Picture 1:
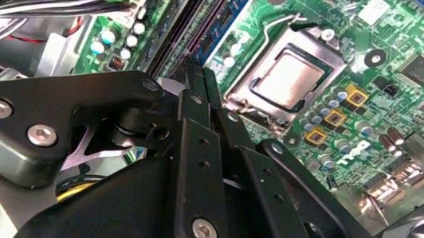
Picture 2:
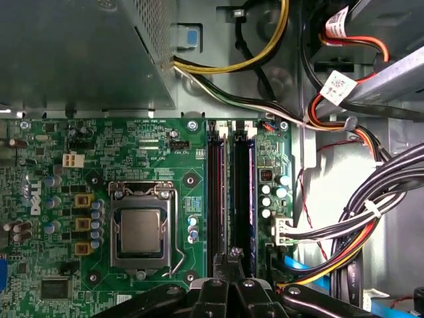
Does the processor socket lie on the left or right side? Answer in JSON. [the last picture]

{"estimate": "left"}

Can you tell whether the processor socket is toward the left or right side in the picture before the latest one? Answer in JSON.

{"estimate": "right"}

